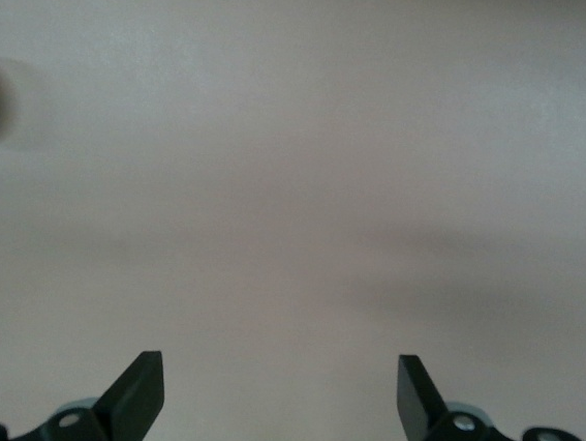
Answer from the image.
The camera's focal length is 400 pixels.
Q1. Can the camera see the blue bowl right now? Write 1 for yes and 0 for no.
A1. 0

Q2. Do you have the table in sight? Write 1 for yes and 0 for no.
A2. 1

